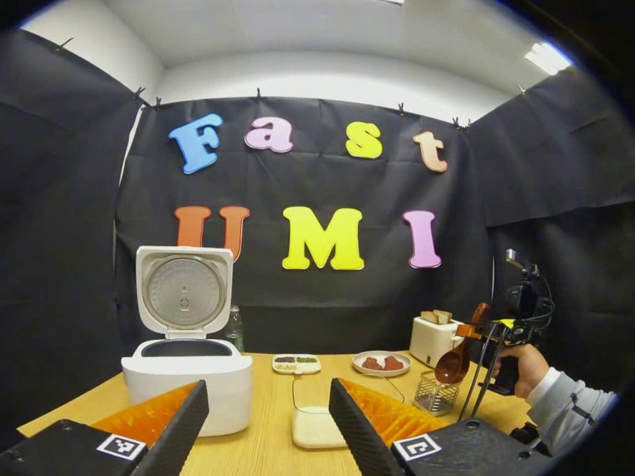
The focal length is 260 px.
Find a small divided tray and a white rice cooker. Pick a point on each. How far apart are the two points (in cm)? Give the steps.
Small divided tray: pixel (296, 364), depth ≈ 73.8 cm
White rice cooker: pixel (185, 375), depth ≈ 34.0 cm
Offset across the image ≈ 23.9 cm
Depth offset = 73.8 - 34.0 = 39.8 cm
Total distance = √(offset across the image² + depth offset²) = √(23.9² + 39.8²) = 46.4 cm
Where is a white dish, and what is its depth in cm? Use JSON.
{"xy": [317, 427], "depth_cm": 36.1}
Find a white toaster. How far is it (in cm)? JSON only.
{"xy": [432, 340], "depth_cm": 65.0}
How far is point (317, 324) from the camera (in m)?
0.99
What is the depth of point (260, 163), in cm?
101.9
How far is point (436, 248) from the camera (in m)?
0.96
